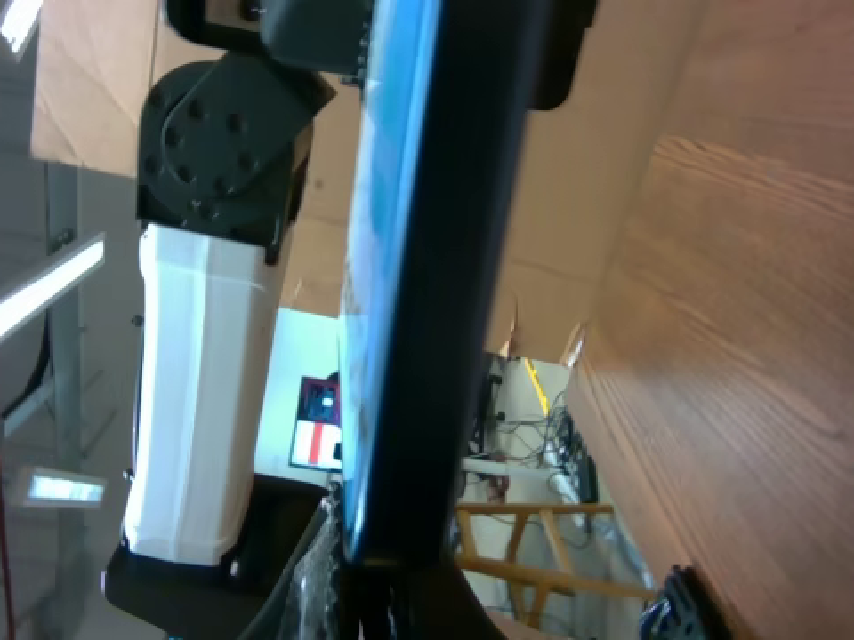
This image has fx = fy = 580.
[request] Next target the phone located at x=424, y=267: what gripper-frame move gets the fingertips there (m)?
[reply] 0.003m right, 0.053m up and 0.020m back from the fingertips.
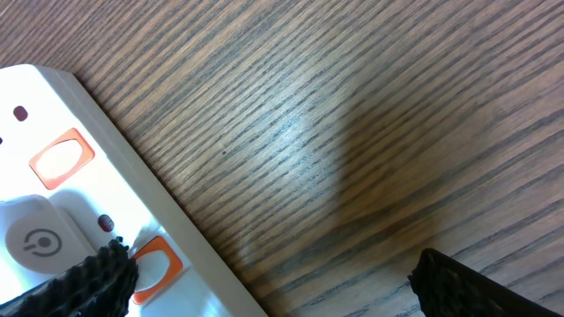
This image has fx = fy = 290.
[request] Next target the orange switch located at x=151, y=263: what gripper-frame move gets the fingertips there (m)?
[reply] 0.048m left, 0.009m down and 0.008m forward from the fingertips.
